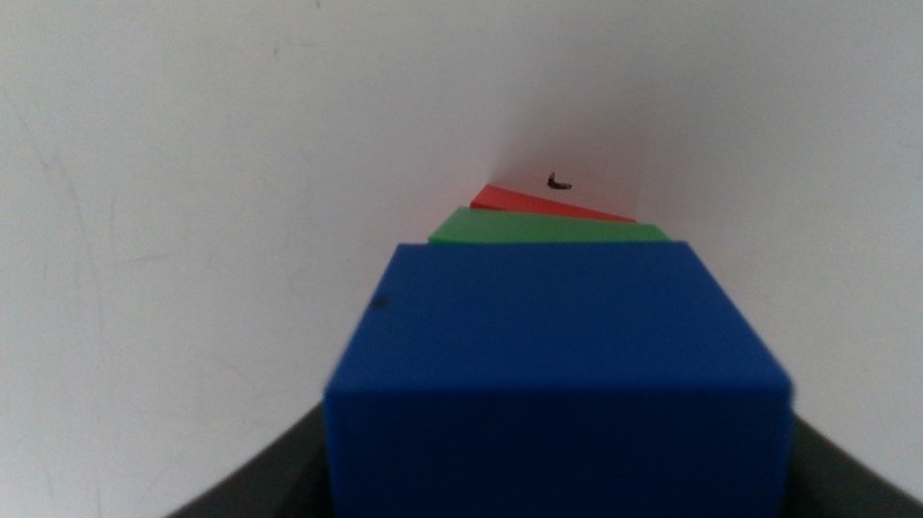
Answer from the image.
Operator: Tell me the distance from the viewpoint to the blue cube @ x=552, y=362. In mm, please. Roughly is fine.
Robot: approximately 80 millimetres
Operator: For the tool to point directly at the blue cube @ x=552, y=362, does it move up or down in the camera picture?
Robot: up
